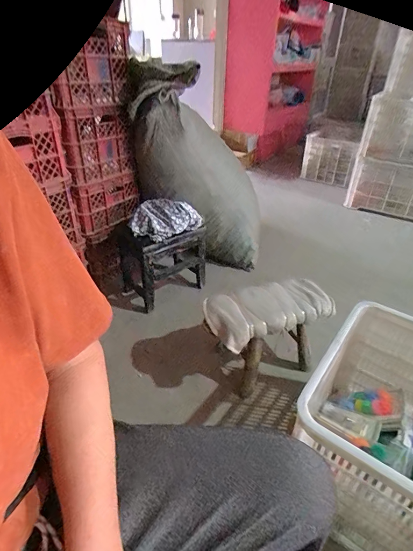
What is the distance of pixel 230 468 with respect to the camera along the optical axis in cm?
37.1

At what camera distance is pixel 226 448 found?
39.0 cm

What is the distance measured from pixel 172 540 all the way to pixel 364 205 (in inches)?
88.91

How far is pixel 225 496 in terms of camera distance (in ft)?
1.16

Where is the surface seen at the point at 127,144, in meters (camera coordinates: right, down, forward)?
(-0.294, -0.486, 1.226)

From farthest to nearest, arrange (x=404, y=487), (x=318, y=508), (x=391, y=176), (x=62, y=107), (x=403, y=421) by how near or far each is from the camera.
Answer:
(x=391, y=176) > (x=62, y=107) > (x=403, y=421) > (x=404, y=487) > (x=318, y=508)

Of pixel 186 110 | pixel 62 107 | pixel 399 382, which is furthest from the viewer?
pixel 186 110

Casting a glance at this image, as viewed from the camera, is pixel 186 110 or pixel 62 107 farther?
pixel 186 110

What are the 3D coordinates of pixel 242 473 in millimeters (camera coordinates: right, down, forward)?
(40, 220, 367)

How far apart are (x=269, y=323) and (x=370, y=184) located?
160.7cm

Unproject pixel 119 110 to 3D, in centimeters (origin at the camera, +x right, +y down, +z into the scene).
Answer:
(-30.7, -58.0, 115.9)

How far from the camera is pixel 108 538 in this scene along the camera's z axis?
0.930ft

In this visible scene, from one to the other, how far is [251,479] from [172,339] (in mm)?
794

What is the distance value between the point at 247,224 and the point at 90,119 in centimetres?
76.9

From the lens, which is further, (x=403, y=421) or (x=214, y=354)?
(x=214, y=354)

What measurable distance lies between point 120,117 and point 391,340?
1.11m

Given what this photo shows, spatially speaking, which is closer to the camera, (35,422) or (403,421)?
(35,422)

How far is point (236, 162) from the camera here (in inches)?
60.70

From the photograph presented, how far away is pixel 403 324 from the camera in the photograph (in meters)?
0.80

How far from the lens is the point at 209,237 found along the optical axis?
1473mm

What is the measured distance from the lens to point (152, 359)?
3.481ft

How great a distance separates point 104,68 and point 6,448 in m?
1.16

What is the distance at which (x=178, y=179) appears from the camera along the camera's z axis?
1.27 meters
